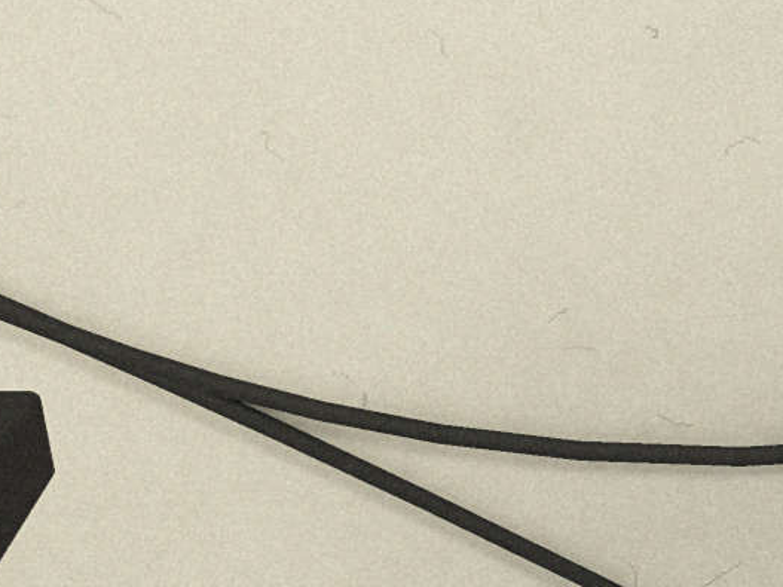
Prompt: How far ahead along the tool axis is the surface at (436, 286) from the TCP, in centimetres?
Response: It's 10 cm.

